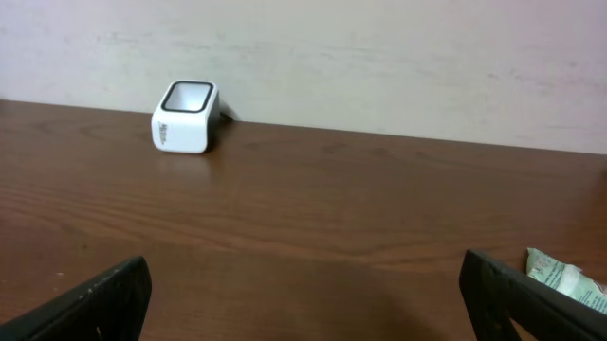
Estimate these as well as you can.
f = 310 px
How far am I from the packet, measured at the fingertips in cm? Format: JSON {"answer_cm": 33.9}
Exercise: find the lateral displacement from the fingertips to the scanner. In cm, please. Format: JSON Positive means right. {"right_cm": -17.9}
